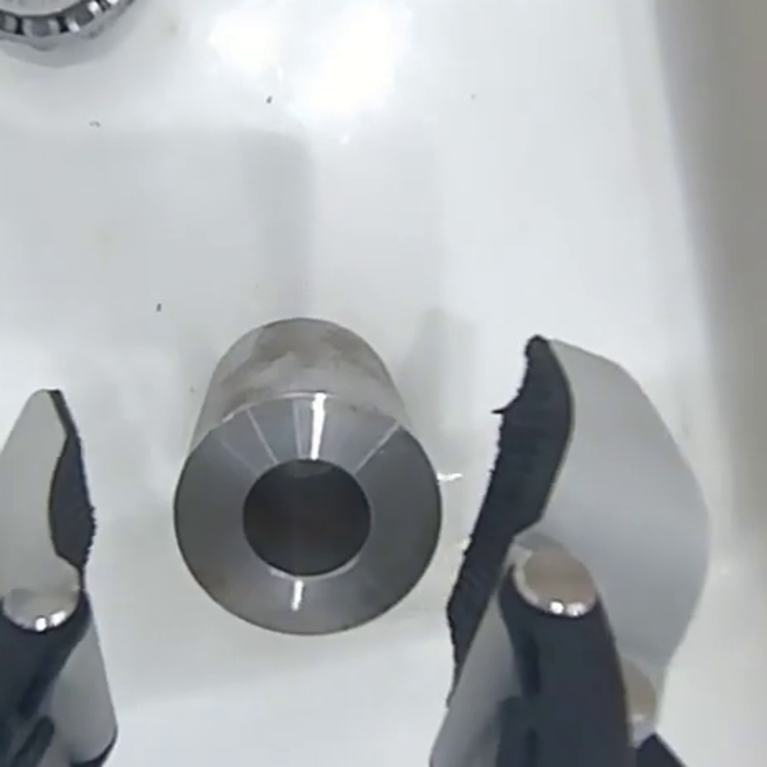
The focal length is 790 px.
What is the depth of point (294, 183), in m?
0.144
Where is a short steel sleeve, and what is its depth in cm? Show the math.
Location: (307, 494)
Edge pixels: (179, 537), (408, 430)
Size in the image = sqrt((408 - 179)**2 + (537 - 430)**2) = 253 px
Actual size ~ 3.4 cm
Distance = focal length * actual size / size in the image = 790 * 3.4 / 253 = 10.6 cm
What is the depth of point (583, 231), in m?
0.144
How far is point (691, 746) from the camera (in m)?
0.176
